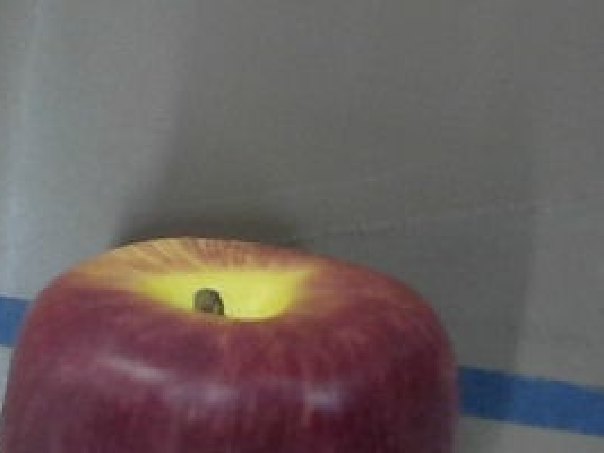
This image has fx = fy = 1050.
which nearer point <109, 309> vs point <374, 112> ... point <109, 309>
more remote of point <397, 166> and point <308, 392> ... point <397, 166>
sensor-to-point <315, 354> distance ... 167 mm
